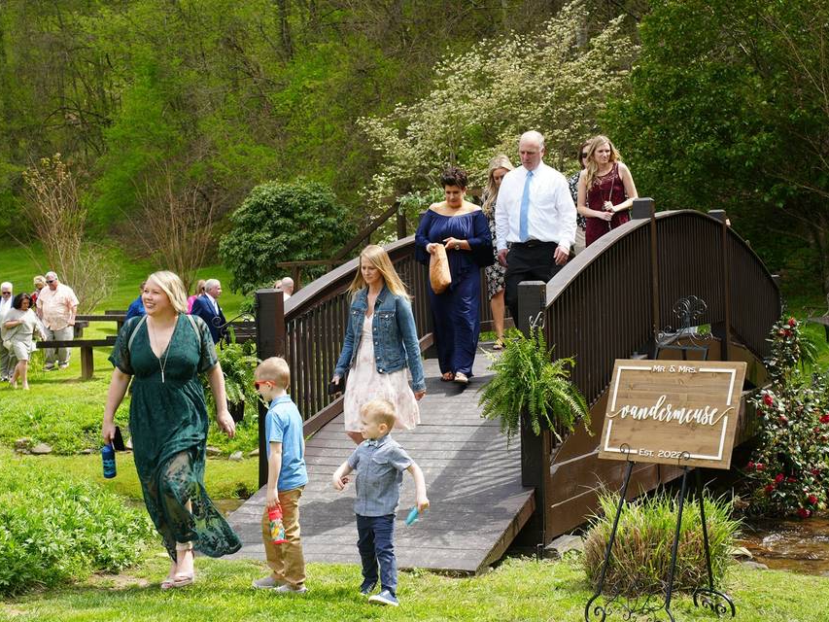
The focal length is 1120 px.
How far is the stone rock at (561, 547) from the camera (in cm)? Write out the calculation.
Edge pixels: (543, 552), (583, 540)
True size: about 28.3 cm
Size in the image = sqrt((583 - 543)^2 + (552 - 540)^2) = 42 px
Depth = focal length * true size / size in the image = 1120 * 28.3 / 42 = 754.7 cm
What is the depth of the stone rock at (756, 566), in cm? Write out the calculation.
Edge pixels: (740, 564), (768, 567)
True size: about 19.9 cm
Size in the image = sqrt((768 - 740)^2 + (567 - 564)^2) = 28 px
Depth = focal length * true size / size in the image = 1120 * 19.9 / 28 = 796.0 cm
